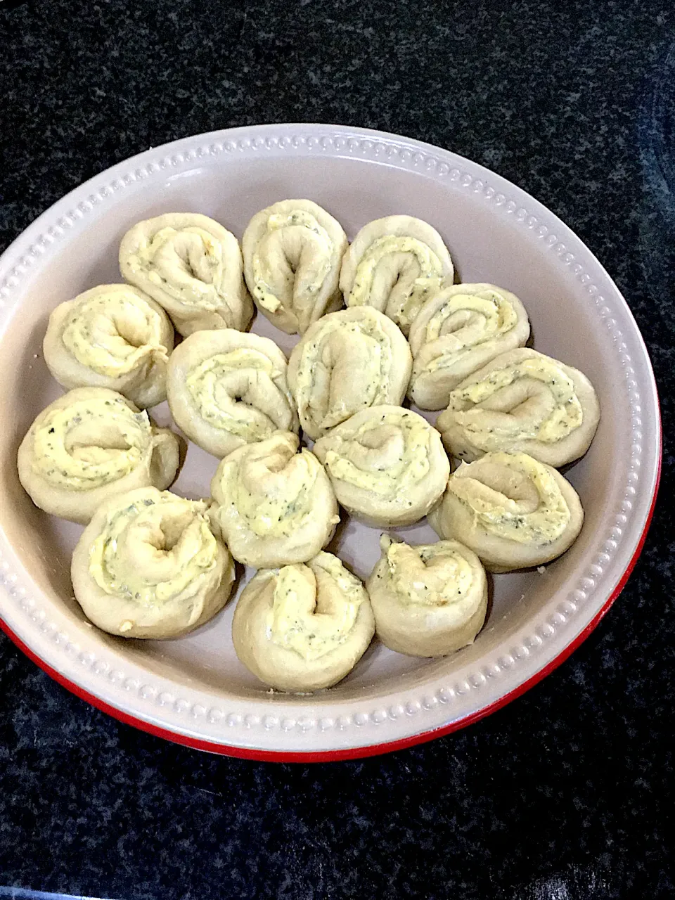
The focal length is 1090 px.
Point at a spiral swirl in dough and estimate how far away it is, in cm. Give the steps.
Position in the image: (151, 565)
Endpoints: (72, 563), (232, 569)
Apparent size = √((232 - 72)² + (569 - 563)²) = 160 px
Real size ≈ 6.2 cm
Distance = focal length × real size / apparent size = 1090 × 6.2 / 160 = 42.2 cm
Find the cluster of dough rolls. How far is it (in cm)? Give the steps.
Position in the image: (270, 420)
Endpoints: (41, 416), (571, 461)
Apparent size = √((571 - 41)² + (461 - 416)²) = 532 px
Real size ≈ 21.9 cm
Distance = focal length × real size / apparent size = 1090 × 21.9 / 532 = 44.9 cm
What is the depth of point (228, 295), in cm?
48.1
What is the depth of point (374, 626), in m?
0.426
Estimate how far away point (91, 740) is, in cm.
42.3
